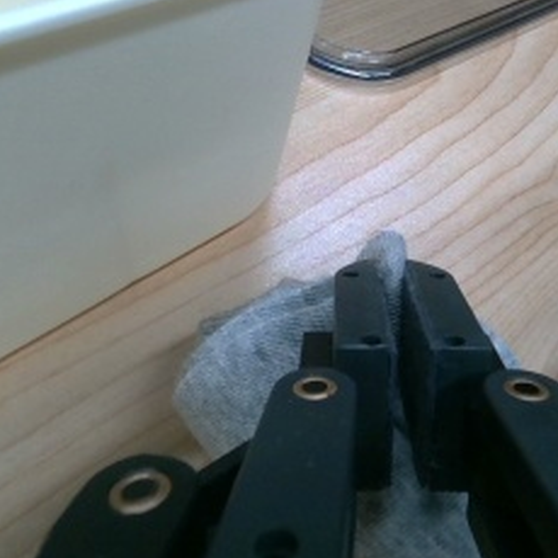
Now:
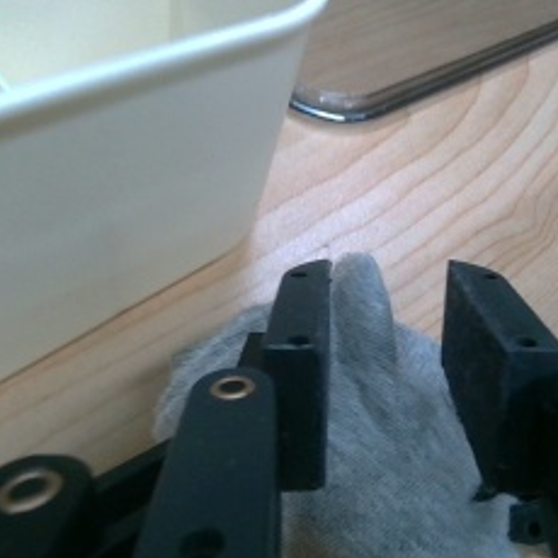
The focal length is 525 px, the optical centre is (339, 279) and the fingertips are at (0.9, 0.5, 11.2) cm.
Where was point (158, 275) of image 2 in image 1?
[171, 244]
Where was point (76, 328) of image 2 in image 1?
[85, 299]
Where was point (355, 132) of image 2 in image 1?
[381, 90]
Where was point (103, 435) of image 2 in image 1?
[115, 412]
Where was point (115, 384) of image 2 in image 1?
[128, 358]
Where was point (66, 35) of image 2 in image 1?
out of view
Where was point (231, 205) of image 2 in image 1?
[248, 166]
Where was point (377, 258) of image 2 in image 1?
[405, 226]
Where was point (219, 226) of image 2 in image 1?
[235, 193]
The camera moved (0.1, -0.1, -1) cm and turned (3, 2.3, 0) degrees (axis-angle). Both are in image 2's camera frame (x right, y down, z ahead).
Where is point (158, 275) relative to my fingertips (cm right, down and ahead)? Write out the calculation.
In image 1: (171, 244)
Lens distortion: small
Without the rotation = (171, 244) rotated by (-3, -2.3, 0) degrees = (148, 271)
Shift in x = 148 - 158 = -10 px
Pixels from centre = 148 - 339 = -191 px
Depth = (focal length · move right - pixels from centre · move ahead) / shift = (525 · 0.1 - (-191) · (-1)) / (-10) = (52.5 - 191) / (-10) = -138.5 / (-10) = 13.8 cm
Right of the camera = (x - centre x) · depth / focal length = (158 - 339) · 13.8 / 525 = -4.8 cm
Down from the camera = (y - centre y) · depth / focal length = (275 - 279) · 13.8 / 525 = -0.1 cm
Offset = (right, down, depth) - fingertips = (-4.8, -0.1, 13.8) - (0.9, 0.5, 11.2) = (-5.7, -0.6, 2.6) cm
Is that point where the fingertips would close? no
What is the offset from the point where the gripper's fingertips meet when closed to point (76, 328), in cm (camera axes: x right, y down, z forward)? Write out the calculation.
In image 1: (85, 299)
Lens distortion: small
Without the rotation = (85, 299) rotated by (-3, -2.3, 0) degrees = (58, 327)
Shift in x = 58 - 76 = -18 px
Pixels from centre = 58 - 339 = -281 px
Depth = (focal length · move right - pixels from centre · move ahead) / shift = (525 · 0.1 - (-281) · (-1)) / (-18) = (52.5 - 281) / (-18) = -228.5 / (-18) = 12.7 cm
Right of the camera = (x - centre x) · depth / focal length = (76 - 339) · 12.7 / 525 = -6.4 cm
Down from the camera = (y - centre y) · depth / focal length = (328 - 279) · 12.7 / 525 = 1.2 cm
Offset = (right, down, depth) - fingertips = (-6.4, 1.2, 12.7) - (0.9, 0.5, 11.2) = (-7.3, 0.7, 1.5) cm
Is that point where the fingertips would close? no
